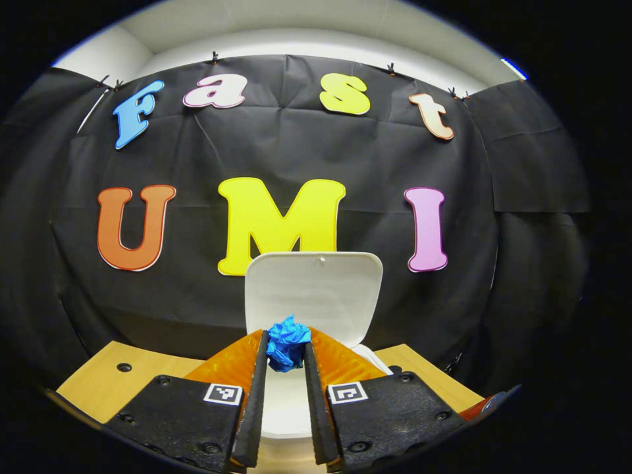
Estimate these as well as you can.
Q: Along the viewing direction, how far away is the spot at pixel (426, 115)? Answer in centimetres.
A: 63.6
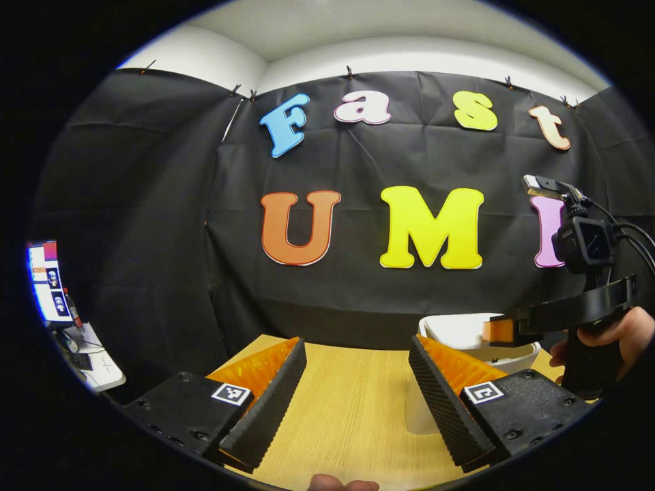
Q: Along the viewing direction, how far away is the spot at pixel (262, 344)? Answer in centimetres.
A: 63.7
